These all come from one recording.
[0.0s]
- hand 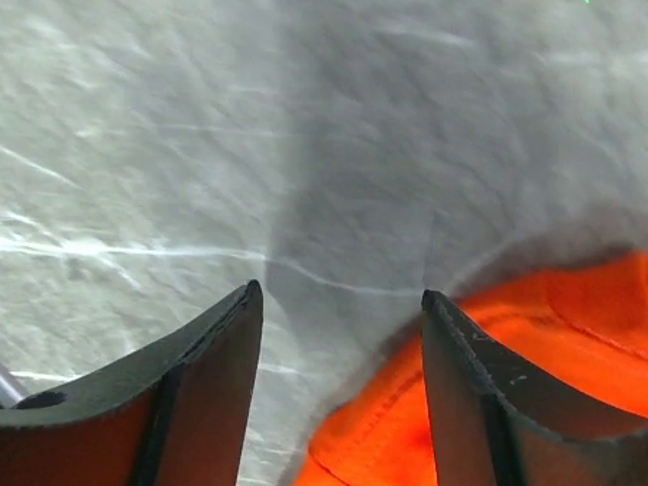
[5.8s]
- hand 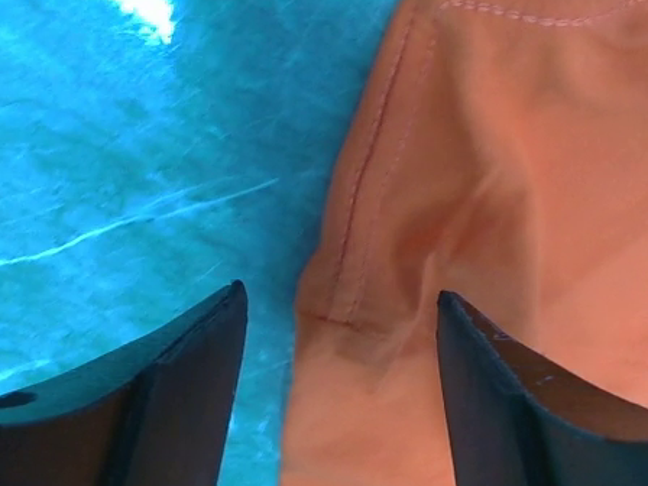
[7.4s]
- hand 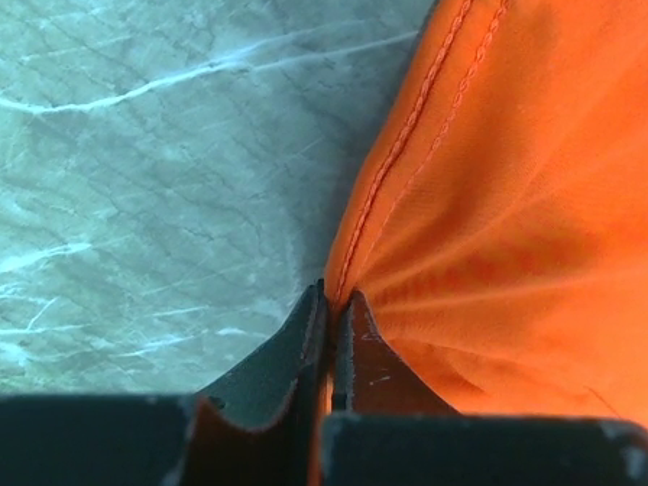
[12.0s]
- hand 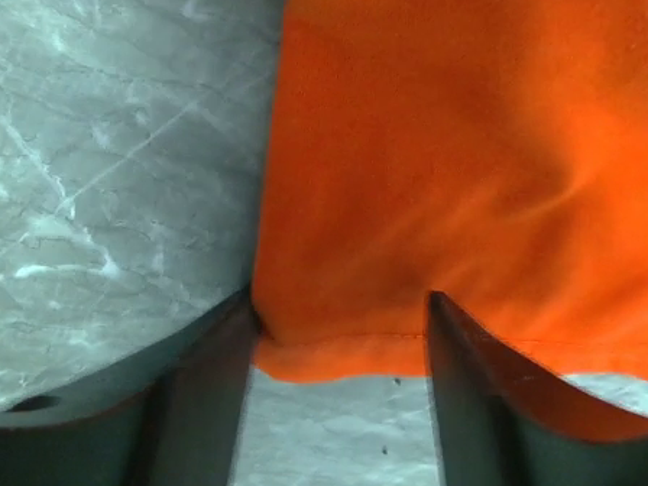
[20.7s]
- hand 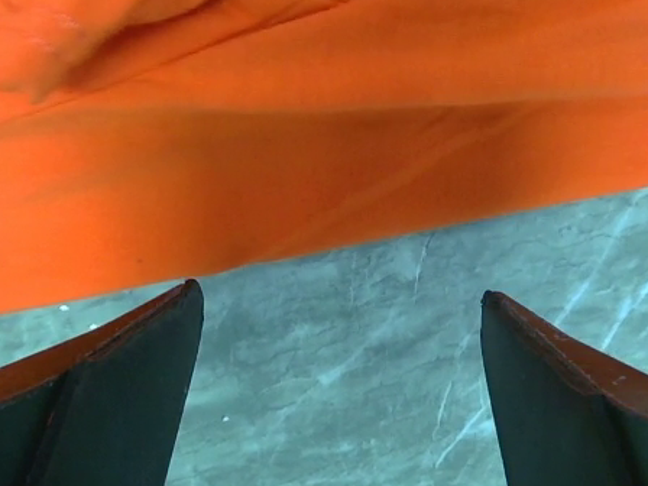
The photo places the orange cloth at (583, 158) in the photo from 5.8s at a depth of 6.2 in.
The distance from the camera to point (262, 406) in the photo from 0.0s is 7.6 in.
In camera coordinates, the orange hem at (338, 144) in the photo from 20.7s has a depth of 6.6 in.
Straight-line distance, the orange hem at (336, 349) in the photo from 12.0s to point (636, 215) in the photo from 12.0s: 3.4 in.
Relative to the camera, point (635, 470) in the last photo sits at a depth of 2.5 in.
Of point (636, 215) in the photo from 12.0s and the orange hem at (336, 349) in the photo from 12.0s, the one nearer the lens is point (636, 215) in the photo from 12.0s.
